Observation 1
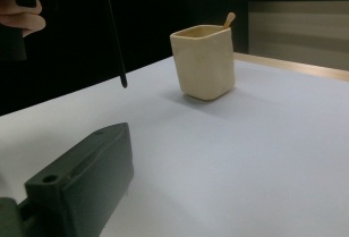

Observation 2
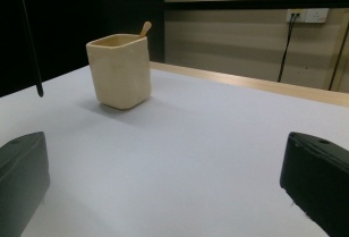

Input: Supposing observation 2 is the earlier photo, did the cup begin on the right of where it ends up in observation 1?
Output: no
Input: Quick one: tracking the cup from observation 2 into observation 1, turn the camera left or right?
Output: right
